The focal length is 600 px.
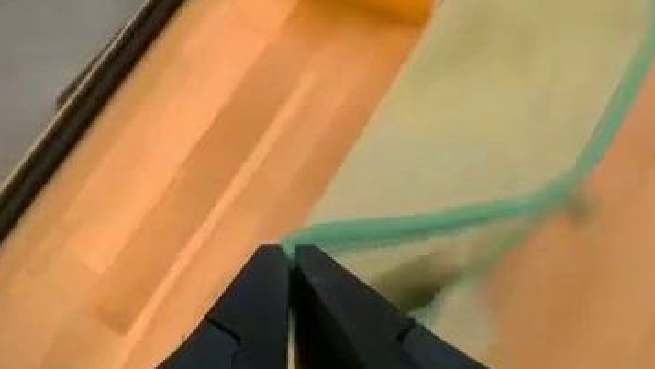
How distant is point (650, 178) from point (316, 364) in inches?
19.84

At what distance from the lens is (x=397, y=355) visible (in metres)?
0.069

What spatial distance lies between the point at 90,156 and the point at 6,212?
89mm

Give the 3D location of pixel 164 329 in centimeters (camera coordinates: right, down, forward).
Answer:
(-13.2, 11.8, 46.8)

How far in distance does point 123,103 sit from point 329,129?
0.194m

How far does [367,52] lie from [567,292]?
0.851 ft

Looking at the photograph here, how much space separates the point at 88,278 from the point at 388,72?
0.320m

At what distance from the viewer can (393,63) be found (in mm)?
553

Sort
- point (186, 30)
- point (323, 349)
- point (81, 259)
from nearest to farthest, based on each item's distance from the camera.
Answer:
point (323, 349), point (81, 259), point (186, 30)

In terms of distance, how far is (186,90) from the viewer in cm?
54.2

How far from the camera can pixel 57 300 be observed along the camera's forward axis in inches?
18.66

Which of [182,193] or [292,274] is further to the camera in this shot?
[182,193]

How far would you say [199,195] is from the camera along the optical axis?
0.508 meters

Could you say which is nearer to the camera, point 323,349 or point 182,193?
point 323,349

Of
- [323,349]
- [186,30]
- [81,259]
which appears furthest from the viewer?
[186,30]

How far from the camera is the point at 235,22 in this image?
22.36 inches

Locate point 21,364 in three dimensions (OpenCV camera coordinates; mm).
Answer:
(-251, 149, 455)

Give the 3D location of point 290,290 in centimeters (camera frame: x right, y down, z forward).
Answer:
(-0.6, 1.6, 9.2)

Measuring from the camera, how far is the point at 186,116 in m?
0.533

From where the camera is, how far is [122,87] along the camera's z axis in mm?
544

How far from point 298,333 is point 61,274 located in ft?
1.484

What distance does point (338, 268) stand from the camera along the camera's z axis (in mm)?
96
